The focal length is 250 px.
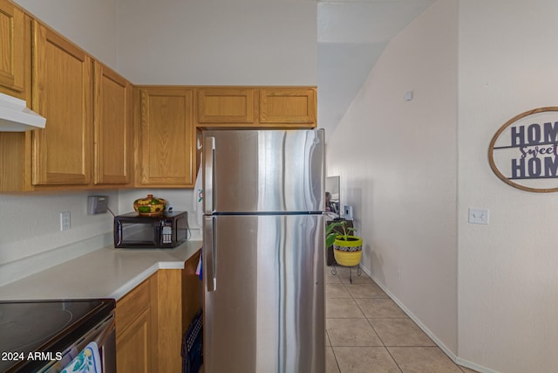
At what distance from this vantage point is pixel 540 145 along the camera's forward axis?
5.51 ft

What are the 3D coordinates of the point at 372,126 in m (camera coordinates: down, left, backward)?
(-0.87, -1.36, -3.61)

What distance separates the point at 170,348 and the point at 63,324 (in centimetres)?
91

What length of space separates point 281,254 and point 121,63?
2166 millimetres

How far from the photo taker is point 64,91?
1.32 metres

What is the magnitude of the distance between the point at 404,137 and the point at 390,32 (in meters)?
1.23

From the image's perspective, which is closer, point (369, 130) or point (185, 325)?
point (185, 325)

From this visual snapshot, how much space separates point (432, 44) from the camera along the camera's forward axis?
223 centimetres

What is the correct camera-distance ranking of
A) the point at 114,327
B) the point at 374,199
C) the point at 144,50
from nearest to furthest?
the point at 114,327
the point at 144,50
the point at 374,199

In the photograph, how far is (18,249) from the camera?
1.34 meters

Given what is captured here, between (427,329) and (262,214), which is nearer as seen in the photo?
(262,214)

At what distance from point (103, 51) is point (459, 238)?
126 inches

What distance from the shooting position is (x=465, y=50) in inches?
74.7

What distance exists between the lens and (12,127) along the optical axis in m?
1.05

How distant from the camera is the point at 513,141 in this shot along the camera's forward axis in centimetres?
176

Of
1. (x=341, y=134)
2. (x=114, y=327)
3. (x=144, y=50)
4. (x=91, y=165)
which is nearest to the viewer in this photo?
(x=114, y=327)

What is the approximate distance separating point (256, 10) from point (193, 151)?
1405mm

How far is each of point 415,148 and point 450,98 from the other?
0.60 m

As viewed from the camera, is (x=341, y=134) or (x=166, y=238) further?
(x=341, y=134)

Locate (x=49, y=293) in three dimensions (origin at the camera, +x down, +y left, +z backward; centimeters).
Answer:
(49, 107, -115)

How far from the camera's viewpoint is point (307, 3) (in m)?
2.24

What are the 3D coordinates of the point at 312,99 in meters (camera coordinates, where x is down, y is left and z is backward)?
(-0.75, -0.29, -2.13)

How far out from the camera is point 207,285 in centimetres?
154
